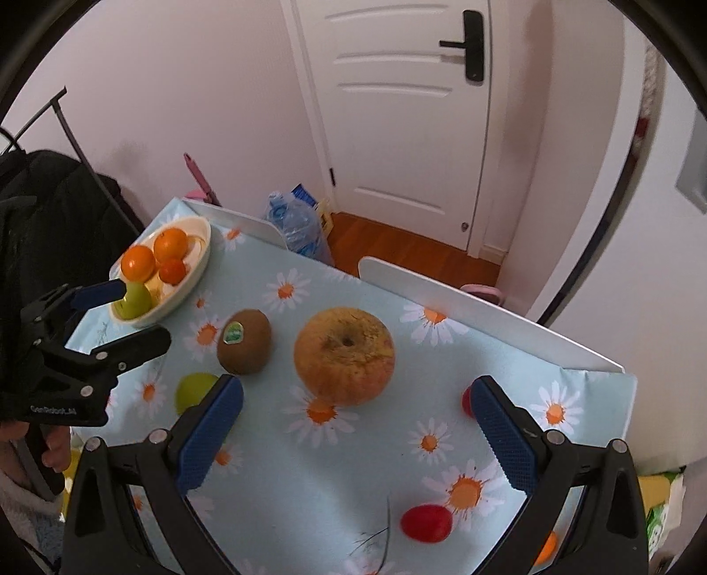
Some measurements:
> Estimate how far from the lens the plastic bag at (296, 224) is. Round it.
That's 94 centimetres.
> What distance is the kiwi at (244, 342) from the camera at? Round it.
About 21 centimetres.
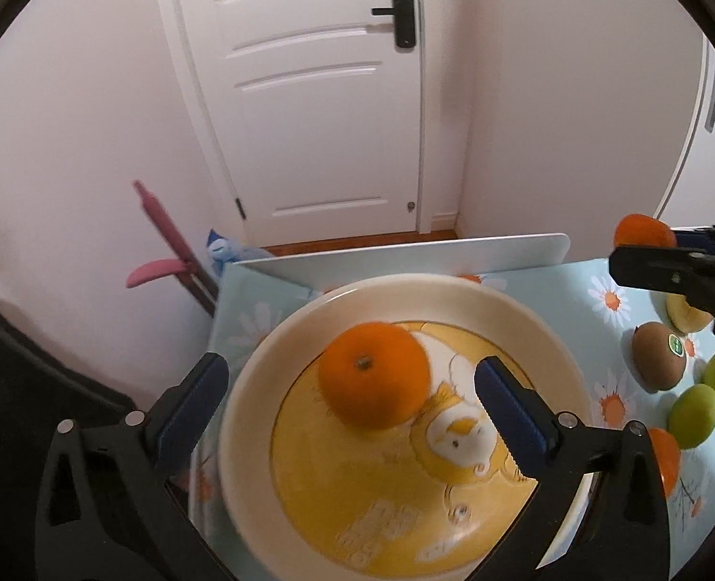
> Estimate how far from the lens pixel (229, 296) is. Round it.
That's 17 centimetres.
> What distance is pixel (553, 150) from the camera at? Round it.
About 50 centimetres.
